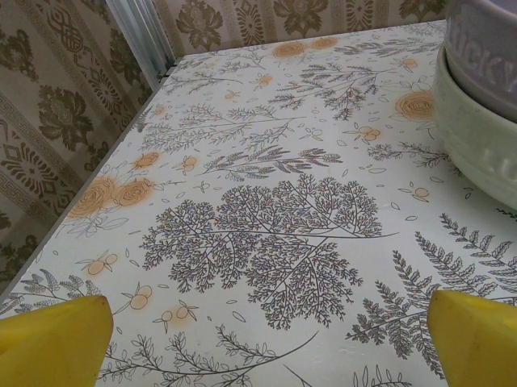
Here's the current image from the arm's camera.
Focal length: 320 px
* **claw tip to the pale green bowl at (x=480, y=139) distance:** 118 mm.
